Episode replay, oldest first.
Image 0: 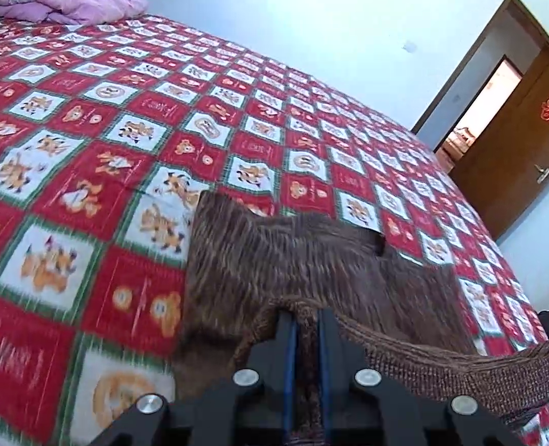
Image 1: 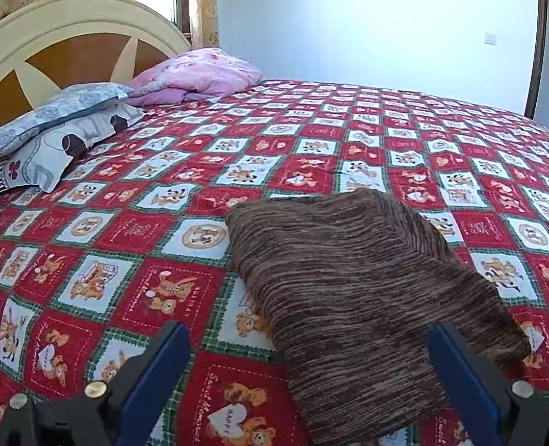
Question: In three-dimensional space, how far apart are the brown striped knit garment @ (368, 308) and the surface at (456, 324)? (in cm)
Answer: 8.0 centimetres.

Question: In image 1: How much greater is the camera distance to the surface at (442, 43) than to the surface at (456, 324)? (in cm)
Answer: 157.8 centimetres.

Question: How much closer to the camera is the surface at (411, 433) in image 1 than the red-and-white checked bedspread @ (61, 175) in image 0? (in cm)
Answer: 11.3 centimetres.

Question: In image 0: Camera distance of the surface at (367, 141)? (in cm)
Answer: 87.9 centimetres.

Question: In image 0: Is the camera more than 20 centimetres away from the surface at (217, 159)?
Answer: Yes.

